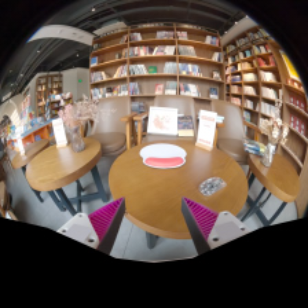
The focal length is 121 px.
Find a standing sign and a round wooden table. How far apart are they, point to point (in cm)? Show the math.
Standing sign: at (162, 121), depth ≈ 120.6 cm
Round wooden table: at (138, 186), depth ≈ 40.4 cm
Difference across the image ≈ 46.4 cm
Depth difference = 120.6 - 40.4 = 80.2 cm
Distance = √(difference across the image² + depth difference²) = √(46.4² + 80.2²) = 92.7 cm
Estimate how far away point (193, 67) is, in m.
1.62
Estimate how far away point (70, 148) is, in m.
0.66
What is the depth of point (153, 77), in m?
2.02
